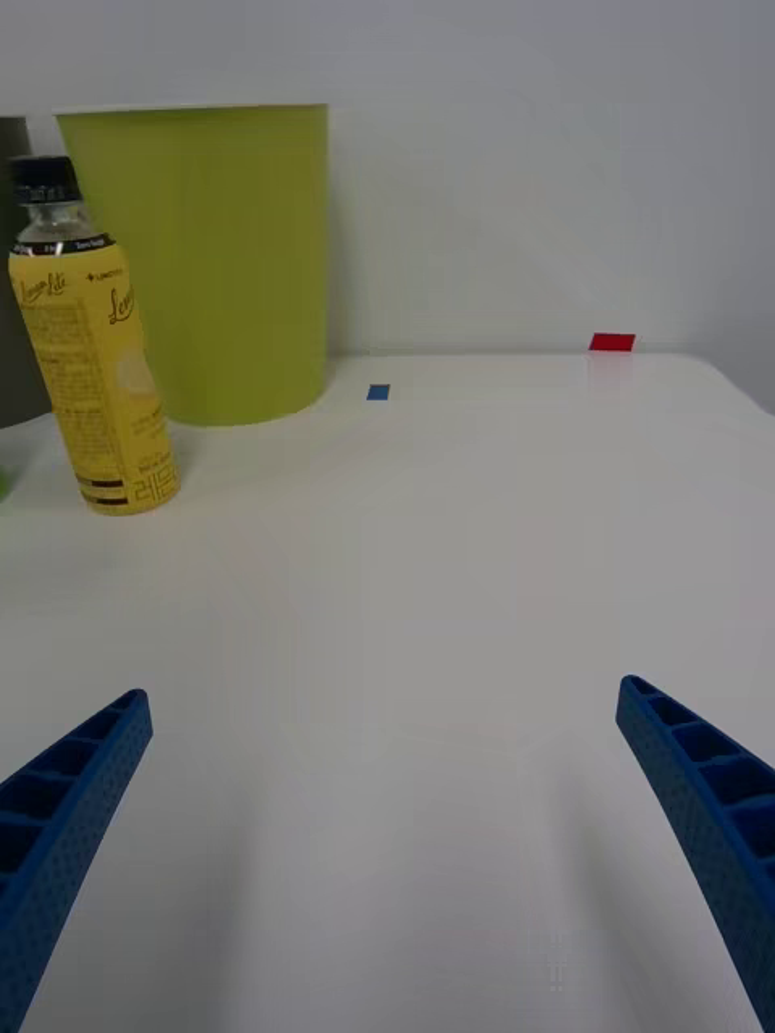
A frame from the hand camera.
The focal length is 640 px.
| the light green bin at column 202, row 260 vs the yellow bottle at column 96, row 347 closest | The yellow bottle |
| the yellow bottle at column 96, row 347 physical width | 6.3 centimetres |
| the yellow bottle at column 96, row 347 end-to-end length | 20.5 centimetres |
